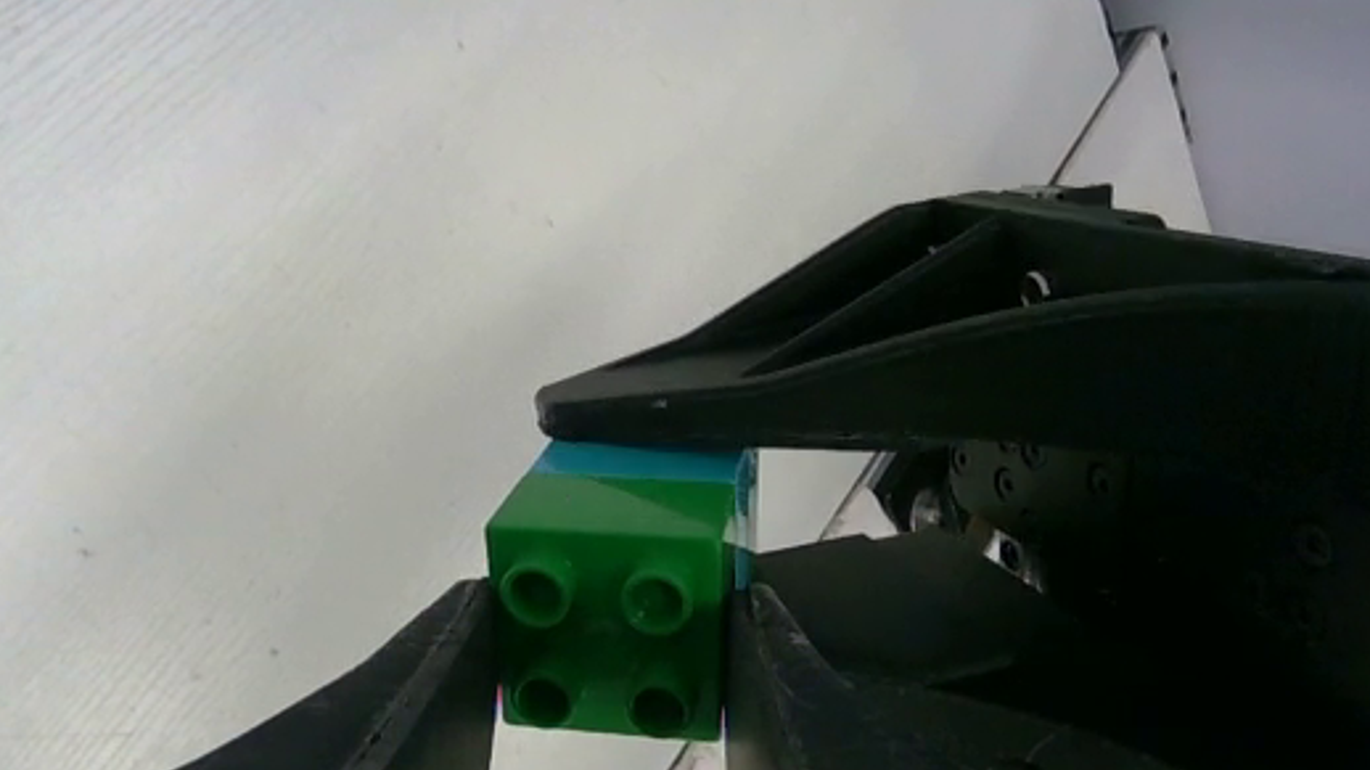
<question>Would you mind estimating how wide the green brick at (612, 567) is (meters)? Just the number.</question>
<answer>0.030</answer>
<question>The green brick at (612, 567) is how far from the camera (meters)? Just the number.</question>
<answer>0.137</answer>
